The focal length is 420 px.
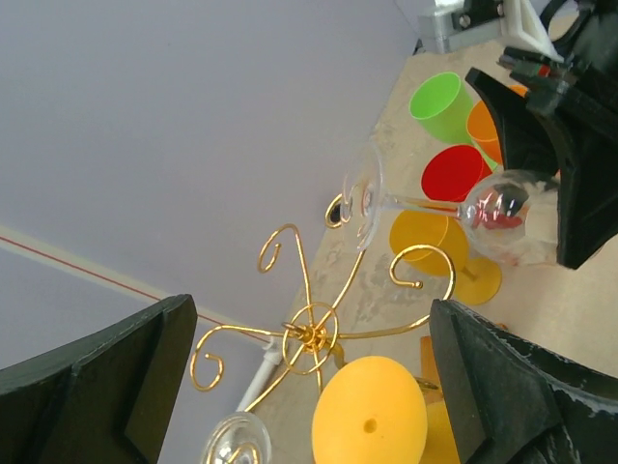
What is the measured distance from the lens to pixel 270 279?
2.683ft

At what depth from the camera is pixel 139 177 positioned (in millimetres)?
653

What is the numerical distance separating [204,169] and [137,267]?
0.192 metres

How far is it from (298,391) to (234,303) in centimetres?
19.8

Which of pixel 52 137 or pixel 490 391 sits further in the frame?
pixel 52 137

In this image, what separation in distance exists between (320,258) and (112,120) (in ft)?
1.461

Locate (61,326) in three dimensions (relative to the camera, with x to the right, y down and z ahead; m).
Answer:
(-0.353, 0.135, 0.608)

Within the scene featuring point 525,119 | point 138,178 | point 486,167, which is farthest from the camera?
point 138,178

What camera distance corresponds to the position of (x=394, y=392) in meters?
0.221

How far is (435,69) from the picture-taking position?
89.2 centimetres

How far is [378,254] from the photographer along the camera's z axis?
74.9 centimetres

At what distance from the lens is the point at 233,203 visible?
2.472 ft

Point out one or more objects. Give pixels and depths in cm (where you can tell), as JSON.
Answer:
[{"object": "yellow glass", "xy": [369, 411]}, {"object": "rack", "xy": [311, 334], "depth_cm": 31.7}]

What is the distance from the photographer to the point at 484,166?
489 mm

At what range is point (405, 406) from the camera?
21.4 centimetres

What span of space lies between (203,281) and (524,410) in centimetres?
69.8

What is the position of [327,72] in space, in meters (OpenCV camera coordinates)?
(0.040, -0.327, 0.849)

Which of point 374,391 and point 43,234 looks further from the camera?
point 43,234
